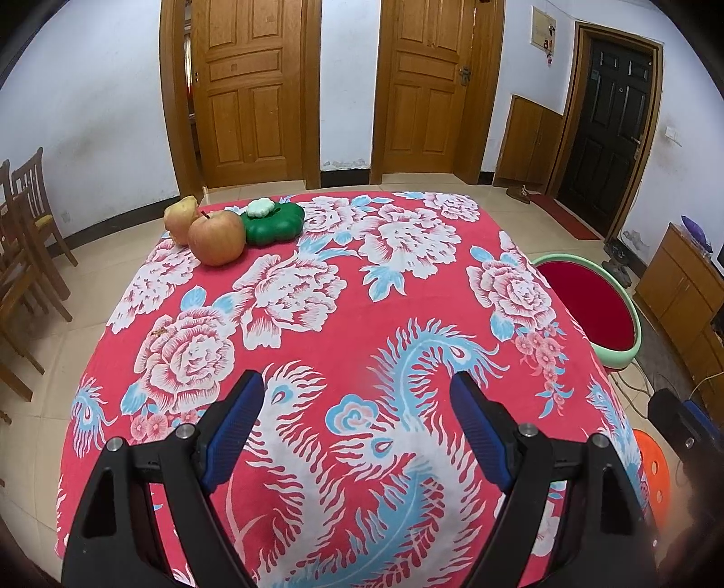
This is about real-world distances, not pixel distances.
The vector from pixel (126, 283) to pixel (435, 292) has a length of 150.4 cm.
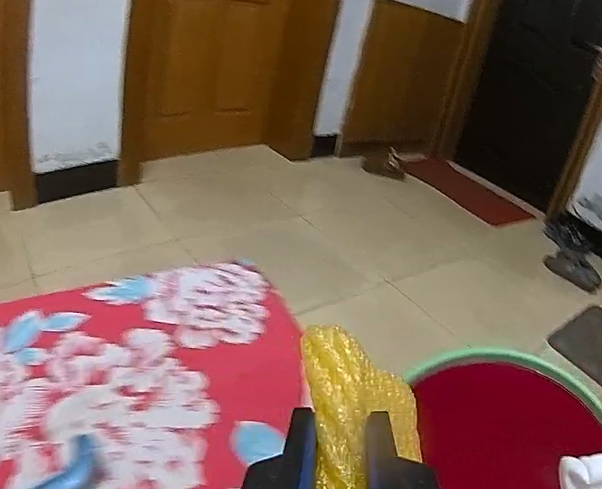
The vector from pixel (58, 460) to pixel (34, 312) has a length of 15.1 cm.
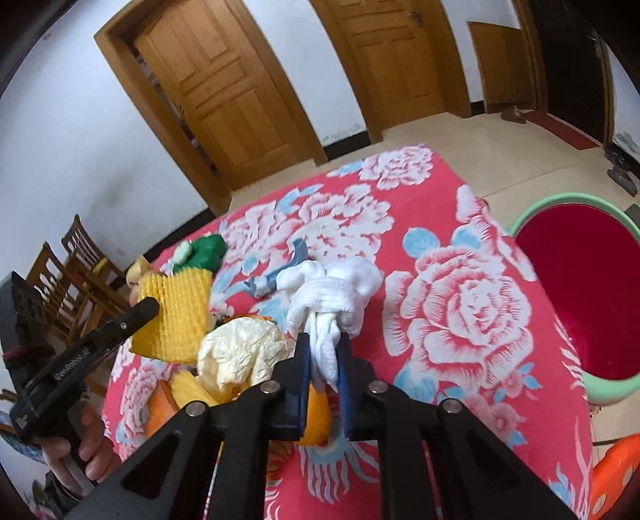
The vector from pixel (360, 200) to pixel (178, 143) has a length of 176.6 cm.
